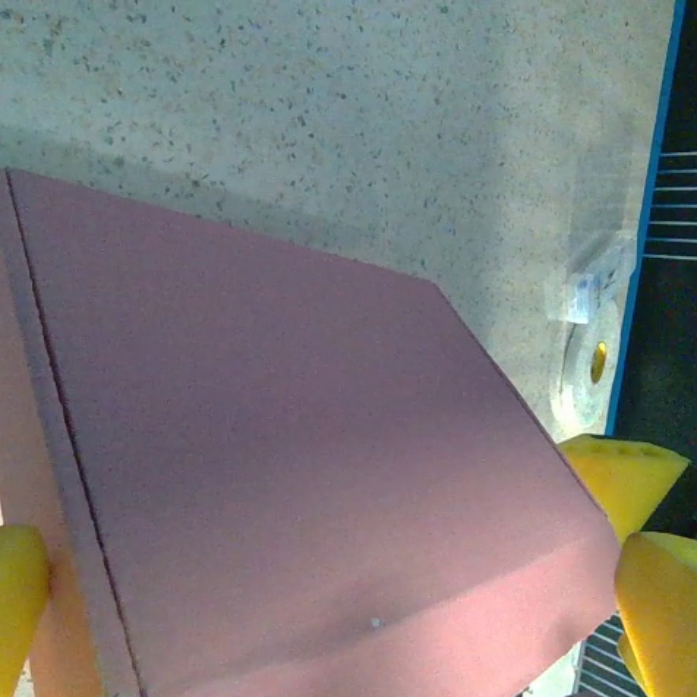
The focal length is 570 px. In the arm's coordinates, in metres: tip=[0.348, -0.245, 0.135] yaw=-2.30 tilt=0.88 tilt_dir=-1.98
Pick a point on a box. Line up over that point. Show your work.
Box: at (295, 494)
Spot straight below the gripper: (244, 516)
Error right in the image ≈ 0.016 m
Error up in the image ≈ -0.003 m
Image right, in the arm's axes = (cos(yaw), sin(yaw)) = (cos(-2.30), sin(-2.30)) = (-0.666, -0.746)
Image up, in the arm's axes = (-sin(yaw), cos(yaw)) = (0.746, -0.666)
Move = error right * image right + error up * image up = 0.016 * (-0.666, -0.746) + (-0.003) * (0.746, -0.666) = (-0.013, -0.010) m
Target = tip + move = (0.348, -0.245) + (-0.013, -0.010) = (0.335, -0.255) m
Distance to move = sqrt((-0.013)^2 + (-0.010)^2) = 0.016 m
Lined up already (within 0.02 m)? 0.016 < 0.02, so yes
